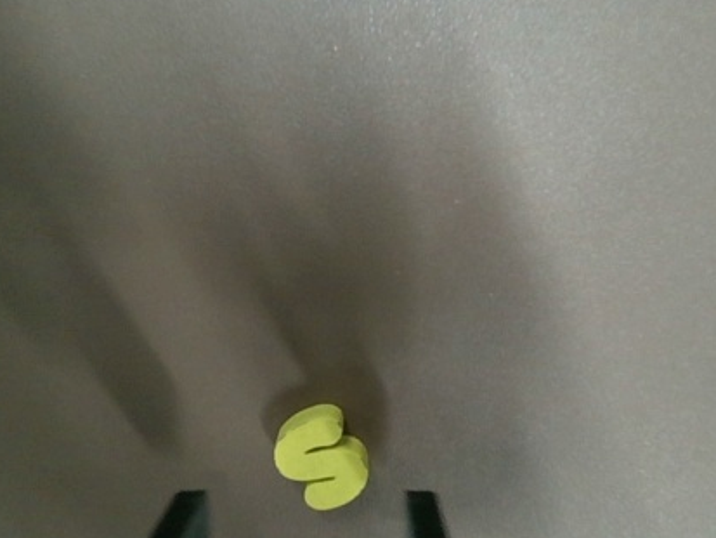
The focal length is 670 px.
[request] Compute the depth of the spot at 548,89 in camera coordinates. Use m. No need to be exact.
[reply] 0.15 m
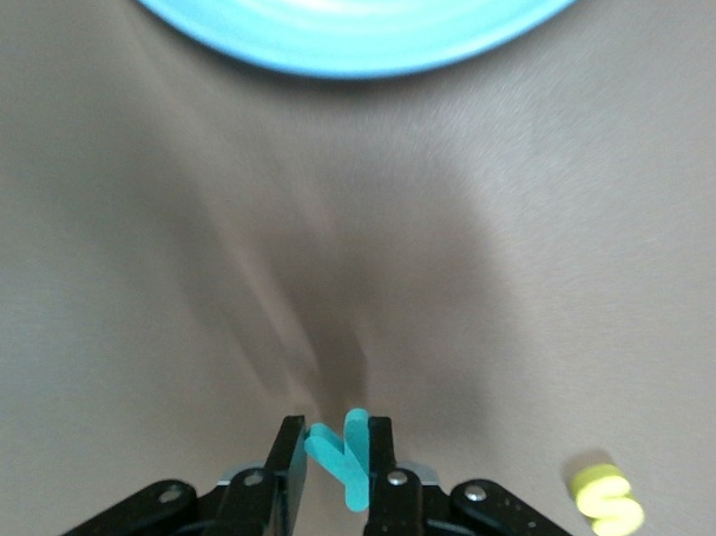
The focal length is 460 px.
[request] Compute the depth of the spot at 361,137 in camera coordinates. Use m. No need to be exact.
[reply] 0.15 m
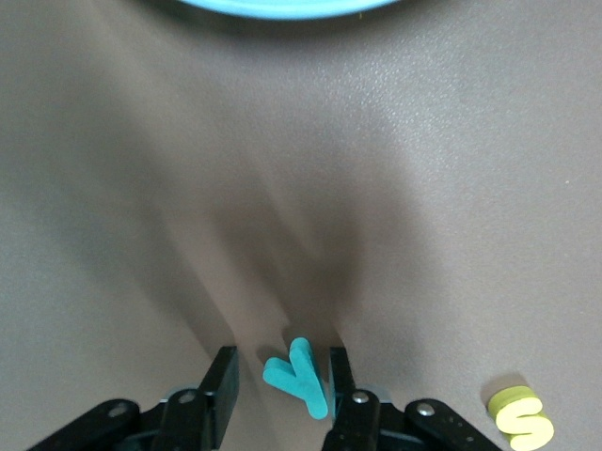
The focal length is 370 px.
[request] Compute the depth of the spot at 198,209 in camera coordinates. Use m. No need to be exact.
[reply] 0.14 m
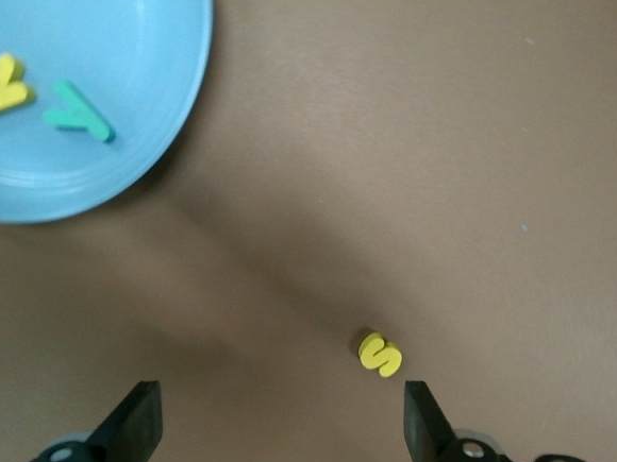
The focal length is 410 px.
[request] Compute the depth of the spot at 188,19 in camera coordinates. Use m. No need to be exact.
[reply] 0.19 m
